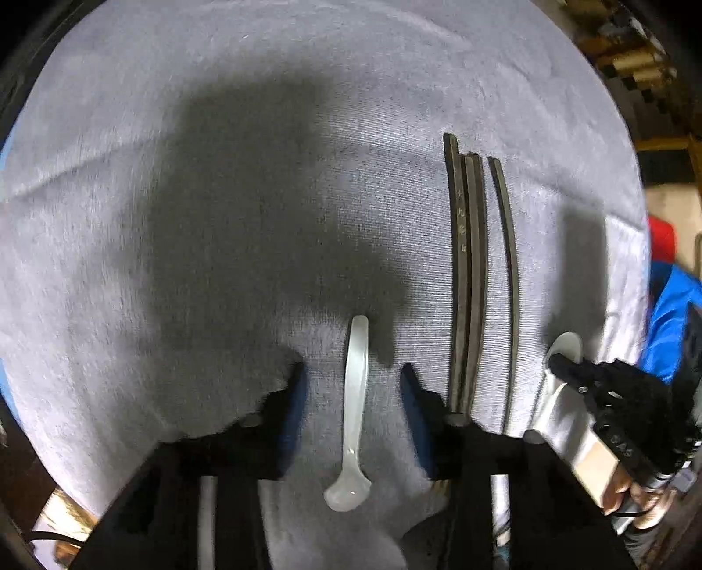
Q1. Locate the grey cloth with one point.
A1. <219, 219>

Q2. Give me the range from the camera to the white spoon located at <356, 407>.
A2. About 5.3 inches from the camera.

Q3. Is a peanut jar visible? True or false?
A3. False.

